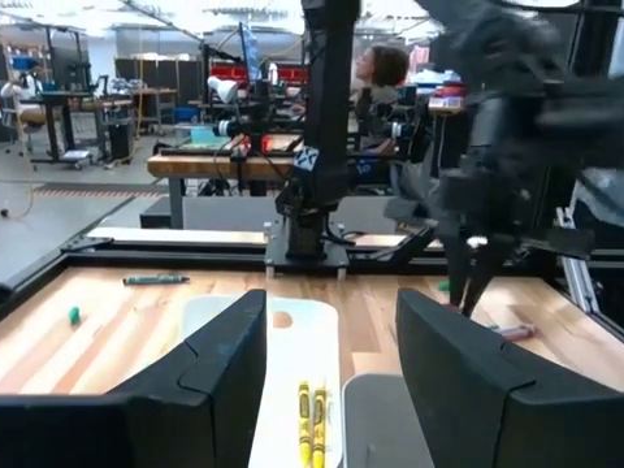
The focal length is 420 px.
What distance is there between the spot at pixel <53, 169> and the spot at pixel <575, 255>?
[A] 2.92m [B] 6.00m
Answer: [B]
What distance is there between the spot at pixel <198, 185> and the spot at pixel <44, 69>?
[A] 6.70m [B] 4.57m
Answer: [B]
What distance is there between the spot at pixel <506, 287> and the spot at pixel <375, 222>?
[A] 0.47m [B] 0.97m [C] 4.18m [D] 2.01m
Answer: [B]
I want to know how far the spot at pixel <575, 255> is from the camera.
[A] 0.35m [B] 0.52m
Answer: [A]
How far is the spot at pixel <334, 243> from where the picture was taken?
[A] 0.32m [B] 0.69m
Answer: [B]
